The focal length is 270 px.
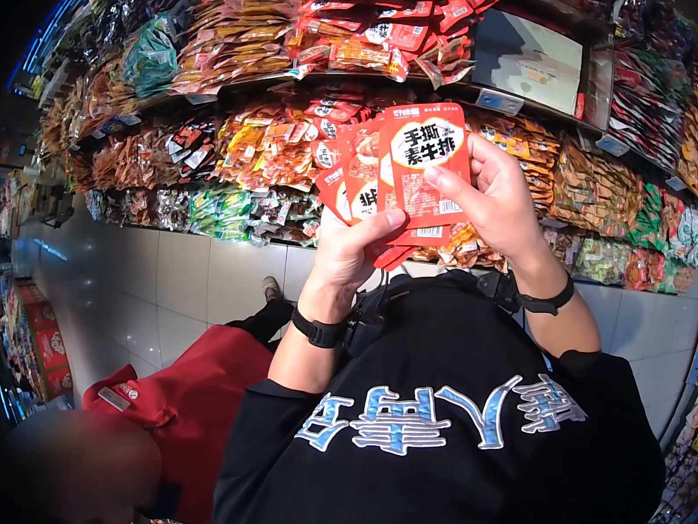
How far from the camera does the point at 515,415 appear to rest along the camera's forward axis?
17.4cm

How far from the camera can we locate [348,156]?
0.738 feet

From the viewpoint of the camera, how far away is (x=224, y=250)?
1.635 meters

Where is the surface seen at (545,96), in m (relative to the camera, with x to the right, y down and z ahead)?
(0.391, -0.348, 0.368)

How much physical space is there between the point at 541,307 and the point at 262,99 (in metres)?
0.718

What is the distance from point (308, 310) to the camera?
0.298 m

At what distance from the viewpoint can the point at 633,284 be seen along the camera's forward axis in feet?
2.172

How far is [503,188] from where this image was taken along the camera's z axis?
191mm

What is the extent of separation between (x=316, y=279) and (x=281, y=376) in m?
0.156

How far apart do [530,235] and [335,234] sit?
0.571 ft

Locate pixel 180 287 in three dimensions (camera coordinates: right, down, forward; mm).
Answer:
(-1261, 184, 1724)

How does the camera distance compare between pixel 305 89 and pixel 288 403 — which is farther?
pixel 305 89

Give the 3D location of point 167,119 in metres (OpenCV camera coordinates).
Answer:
(-0.614, -0.456, 0.647)

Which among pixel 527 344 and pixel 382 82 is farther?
pixel 382 82

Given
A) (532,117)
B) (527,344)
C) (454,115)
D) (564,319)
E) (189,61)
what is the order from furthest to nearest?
(532,117)
(189,61)
(527,344)
(564,319)
(454,115)

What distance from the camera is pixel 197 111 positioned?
59.9 cm

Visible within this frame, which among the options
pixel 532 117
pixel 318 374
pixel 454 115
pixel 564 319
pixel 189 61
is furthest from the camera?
pixel 532 117

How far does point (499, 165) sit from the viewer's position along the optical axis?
18.9cm

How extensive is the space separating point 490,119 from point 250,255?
149.3 cm

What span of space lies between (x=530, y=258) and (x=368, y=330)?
0.195 meters

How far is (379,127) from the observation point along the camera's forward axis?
21.5 cm

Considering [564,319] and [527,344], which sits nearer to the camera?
[564,319]

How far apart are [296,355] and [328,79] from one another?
532mm
